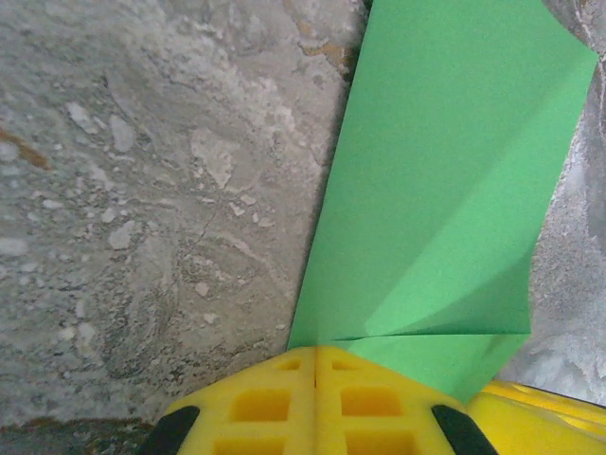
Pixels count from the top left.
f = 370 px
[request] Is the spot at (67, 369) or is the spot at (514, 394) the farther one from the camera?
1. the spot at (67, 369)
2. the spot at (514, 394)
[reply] 2
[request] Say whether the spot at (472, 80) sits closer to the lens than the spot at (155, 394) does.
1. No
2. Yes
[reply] 1
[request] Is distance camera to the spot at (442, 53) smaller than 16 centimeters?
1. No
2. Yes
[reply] 2
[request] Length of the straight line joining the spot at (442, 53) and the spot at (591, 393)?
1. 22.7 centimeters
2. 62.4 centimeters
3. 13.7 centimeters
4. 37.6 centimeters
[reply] 1
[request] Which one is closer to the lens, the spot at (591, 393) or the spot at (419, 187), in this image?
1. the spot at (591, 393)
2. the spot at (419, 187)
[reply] 2
